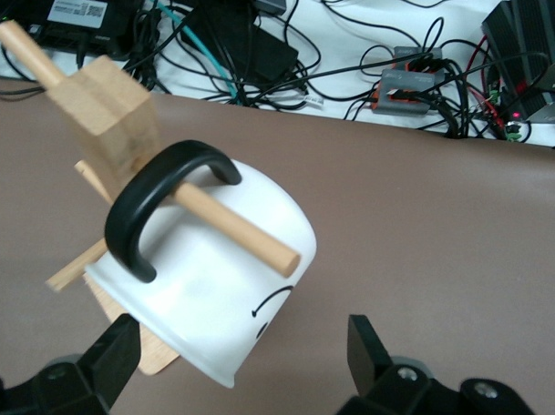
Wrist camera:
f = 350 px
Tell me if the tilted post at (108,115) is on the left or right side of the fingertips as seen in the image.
left
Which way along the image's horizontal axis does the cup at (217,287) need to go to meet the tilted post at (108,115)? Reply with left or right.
left
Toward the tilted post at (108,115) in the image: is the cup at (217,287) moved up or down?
up
